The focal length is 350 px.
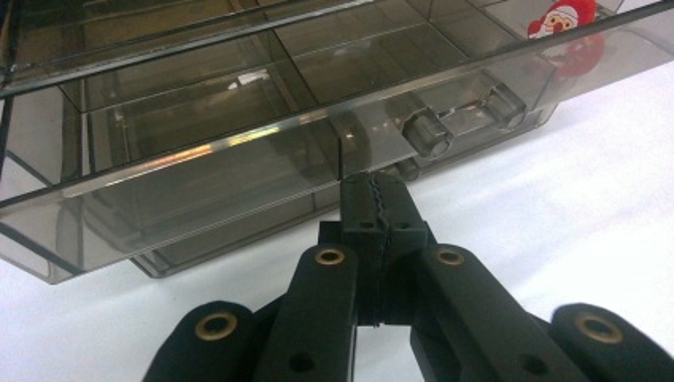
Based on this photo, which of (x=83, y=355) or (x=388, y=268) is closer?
(x=388, y=268)

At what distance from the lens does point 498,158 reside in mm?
200

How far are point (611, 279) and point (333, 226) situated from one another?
151 mm

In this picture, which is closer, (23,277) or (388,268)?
(388,268)

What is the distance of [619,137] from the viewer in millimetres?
207

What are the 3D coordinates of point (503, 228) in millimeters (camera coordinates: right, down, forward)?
(84, 19, 175)

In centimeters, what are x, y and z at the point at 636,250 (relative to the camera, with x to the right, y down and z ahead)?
(14.6, 2.9, 16.7)

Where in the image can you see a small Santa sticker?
(560, 18)

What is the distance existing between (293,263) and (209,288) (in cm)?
4.0

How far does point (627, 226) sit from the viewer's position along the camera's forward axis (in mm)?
174

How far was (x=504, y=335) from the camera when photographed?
5.3 cm

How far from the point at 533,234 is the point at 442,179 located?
53 mm

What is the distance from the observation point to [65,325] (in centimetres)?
15.2

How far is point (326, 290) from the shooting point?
0.064 metres

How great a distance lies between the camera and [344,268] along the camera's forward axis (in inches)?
2.76

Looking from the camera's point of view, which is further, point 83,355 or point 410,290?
point 83,355

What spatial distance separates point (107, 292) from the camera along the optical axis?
16.0cm
